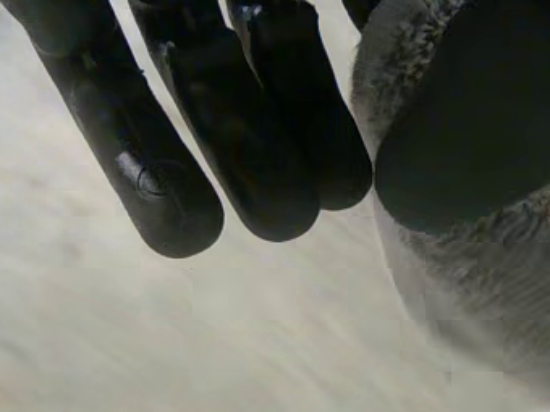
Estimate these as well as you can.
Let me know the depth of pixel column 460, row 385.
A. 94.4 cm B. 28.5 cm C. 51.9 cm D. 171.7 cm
C
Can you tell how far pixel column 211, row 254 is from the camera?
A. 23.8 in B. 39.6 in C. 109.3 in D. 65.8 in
A
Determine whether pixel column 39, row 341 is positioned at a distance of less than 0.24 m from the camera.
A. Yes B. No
B
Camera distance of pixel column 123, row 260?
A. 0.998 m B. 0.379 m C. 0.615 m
C
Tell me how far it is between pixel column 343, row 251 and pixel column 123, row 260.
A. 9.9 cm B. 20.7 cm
B
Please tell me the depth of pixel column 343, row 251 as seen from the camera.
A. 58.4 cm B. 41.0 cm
A
